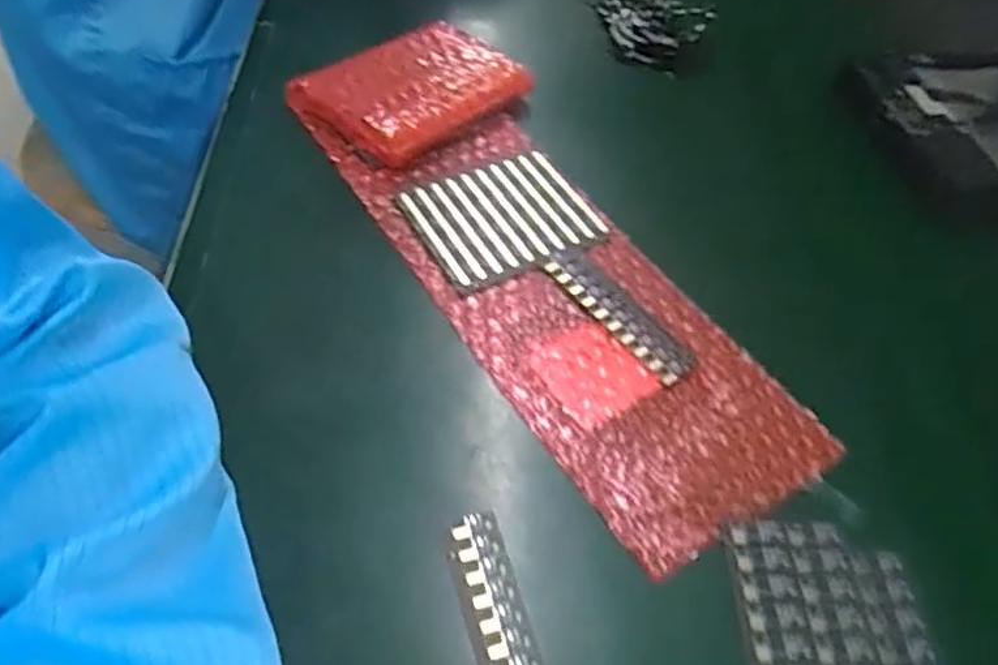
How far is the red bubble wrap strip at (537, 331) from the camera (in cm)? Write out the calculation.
Edge pixels: (364, 53), (751, 518)
Actual size ≈ 34.0 cm
Size in pixels = √((751 - 364)² + (518 - 53)²) = 605 px
Focal length ≈ 750 px
Distance from the camera = focal length × actual size / size in pixels = 750 × 34.0 / 605 = 42.1 cm
